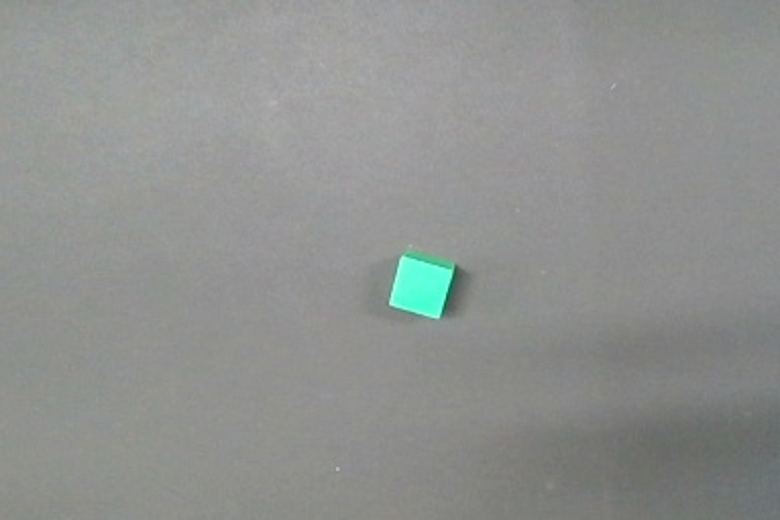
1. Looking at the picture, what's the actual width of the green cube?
3.7 centimeters
